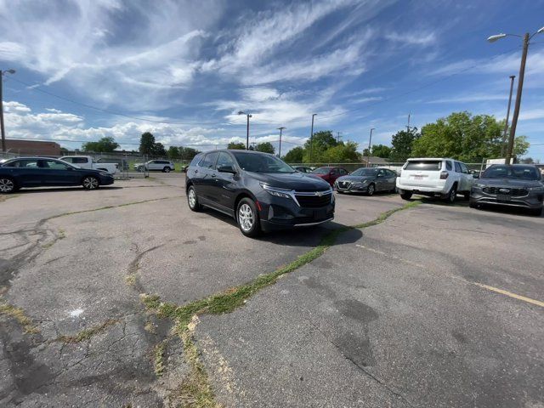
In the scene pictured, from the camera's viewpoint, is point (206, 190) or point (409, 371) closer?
point (409, 371)

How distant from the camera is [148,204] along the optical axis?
9227mm

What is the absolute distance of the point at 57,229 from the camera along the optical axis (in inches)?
227

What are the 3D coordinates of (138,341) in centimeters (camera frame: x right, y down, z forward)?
(-110, 112, 232)

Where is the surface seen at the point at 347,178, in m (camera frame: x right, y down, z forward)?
(3.87, -1.33, 14.55)

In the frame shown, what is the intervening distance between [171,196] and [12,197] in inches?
218

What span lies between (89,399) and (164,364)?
0.47m

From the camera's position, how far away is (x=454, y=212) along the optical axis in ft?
29.3

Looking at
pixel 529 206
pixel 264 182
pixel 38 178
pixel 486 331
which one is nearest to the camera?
pixel 486 331

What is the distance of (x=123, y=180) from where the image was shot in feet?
68.3

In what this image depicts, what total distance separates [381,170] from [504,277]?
11.8m

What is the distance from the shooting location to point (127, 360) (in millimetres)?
2100

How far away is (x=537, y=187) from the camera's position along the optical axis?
8484 millimetres

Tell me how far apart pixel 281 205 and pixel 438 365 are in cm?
320

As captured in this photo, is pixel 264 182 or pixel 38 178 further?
pixel 38 178

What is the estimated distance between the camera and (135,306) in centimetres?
284

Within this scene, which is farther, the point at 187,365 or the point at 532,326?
the point at 532,326

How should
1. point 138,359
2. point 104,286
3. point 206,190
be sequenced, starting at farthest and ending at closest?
point 206,190, point 104,286, point 138,359

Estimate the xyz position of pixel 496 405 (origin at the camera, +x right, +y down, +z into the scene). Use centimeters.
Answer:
(142, 128, 179)

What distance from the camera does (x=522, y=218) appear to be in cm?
823

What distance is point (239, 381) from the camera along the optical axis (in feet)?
6.36

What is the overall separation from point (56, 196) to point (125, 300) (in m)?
10.3

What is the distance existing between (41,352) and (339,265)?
10.9 feet
